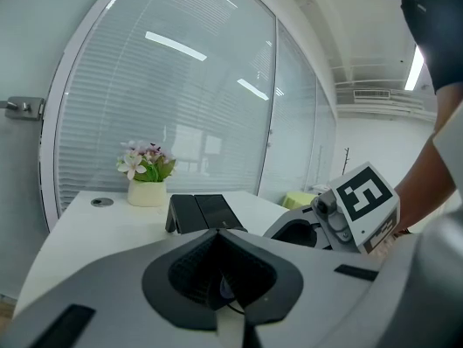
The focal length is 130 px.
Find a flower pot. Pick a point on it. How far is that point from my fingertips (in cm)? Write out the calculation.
Where the fingertips would meet: at (224, 225), depth ≈ 11.0 cm
Flower pot: at (144, 191), depth ≈ 35.4 cm
Ahead = object depth − fingertip depth = 35.4 − 11.0 = 24.4 cm
Right of the fingertips ≈ -21.5 cm
Down from the fingertips ≈ 2.5 cm
Straight-line distance = √(ahead² + right² + down²) = √(24.4² + (-21.5)² + 2.5²) = 32.6 cm
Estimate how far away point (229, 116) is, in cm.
65.9
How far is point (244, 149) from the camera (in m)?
0.756
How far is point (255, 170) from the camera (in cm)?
84.3
